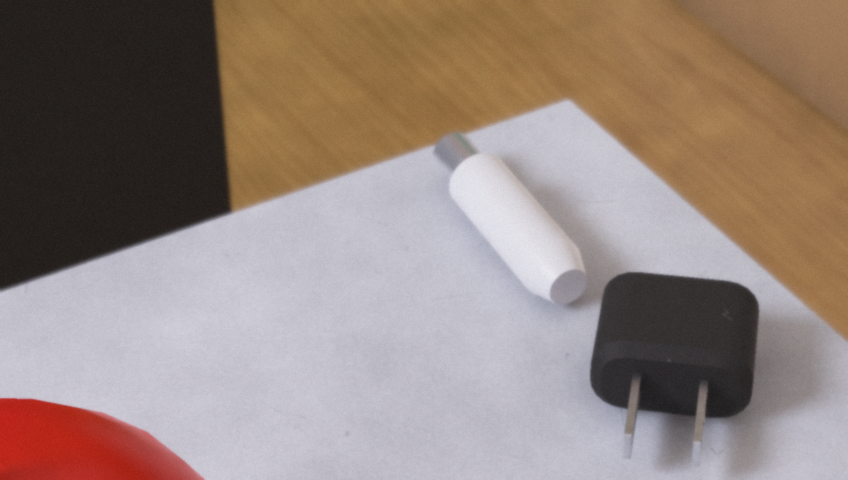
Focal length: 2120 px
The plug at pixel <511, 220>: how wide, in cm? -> 1.3
